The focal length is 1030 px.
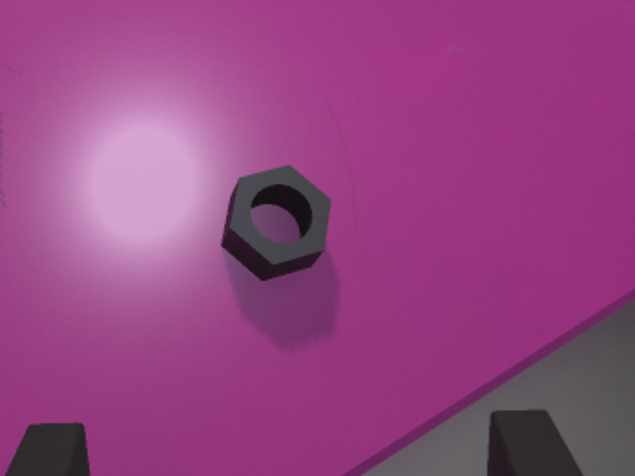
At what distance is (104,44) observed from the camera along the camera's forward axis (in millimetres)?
218

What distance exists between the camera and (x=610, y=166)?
0.242m

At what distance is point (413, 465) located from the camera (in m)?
0.940

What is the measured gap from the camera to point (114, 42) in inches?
8.63

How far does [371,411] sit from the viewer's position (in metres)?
0.204

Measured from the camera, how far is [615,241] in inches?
9.22

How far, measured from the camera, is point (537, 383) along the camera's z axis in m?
1.003

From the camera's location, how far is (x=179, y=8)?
227 millimetres
